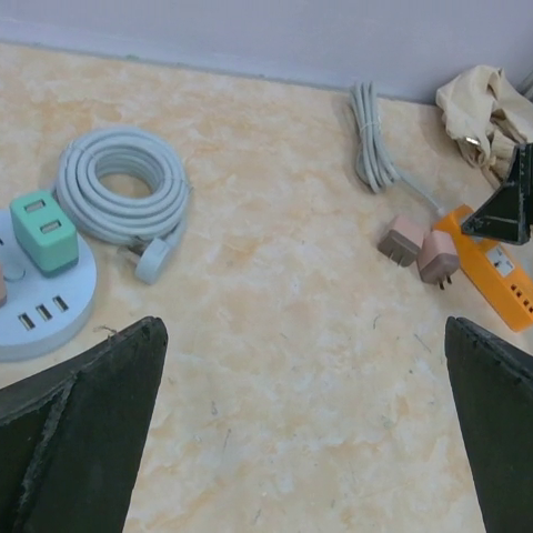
Sweeping your eyes across this photo in one direction, from which side, left or right, should you start so that the orange power strip is seen before the teal plug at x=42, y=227?
[a] left
[b] right
=> b
Would a depth camera at this viewpoint give the teal plug a greater depth reading than the orange power strip?
[a] yes
[b] no
=> b
With only the camera's flash lighting them and equally reflective surfaces, which should I tell someone will look dimmer, the orange power strip or the teal plug?
[a] the teal plug
[b] the orange power strip
=> b
Someone facing the camera is told to glance toward the orange power strip. With 12 o'clock straight ahead, should they glance nearer 9 o'clock or 3 o'clock?
[a] 3 o'clock
[b] 9 o'clock
=> b
If you ran np.flipud on the photo, which side would the teal plug appear on, right or left?
[a] left
[b] right
=> a
